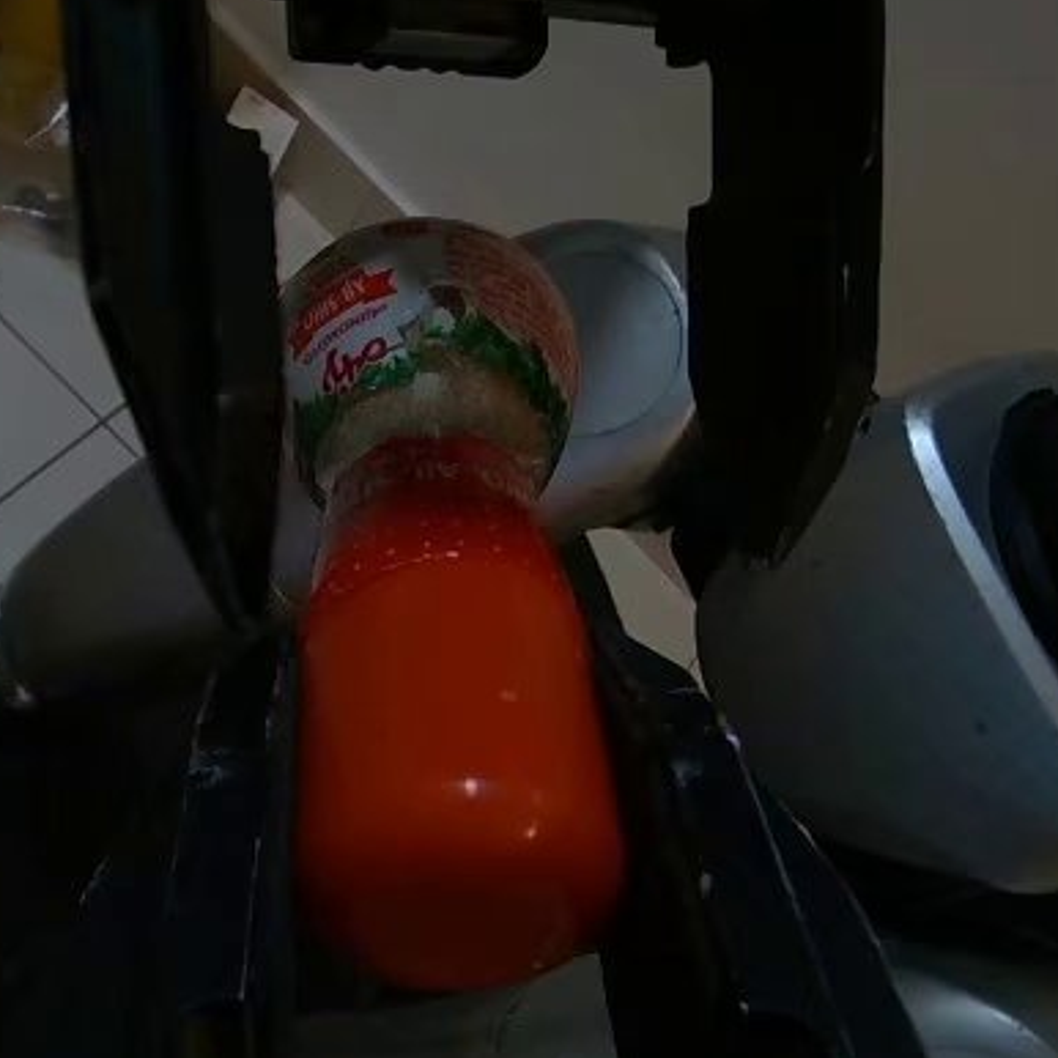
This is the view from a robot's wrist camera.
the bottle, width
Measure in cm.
2.4 centimeters.
